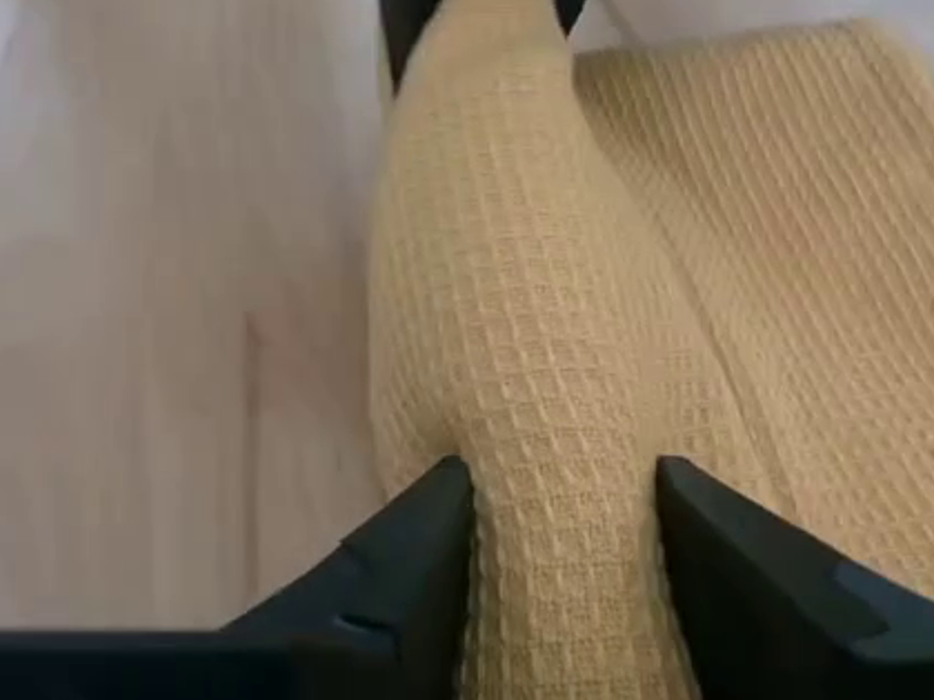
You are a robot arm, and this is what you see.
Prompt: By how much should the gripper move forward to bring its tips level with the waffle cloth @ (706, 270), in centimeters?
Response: 6.3 cm

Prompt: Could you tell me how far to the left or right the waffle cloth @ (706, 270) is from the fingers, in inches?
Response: 1.4 in to the right

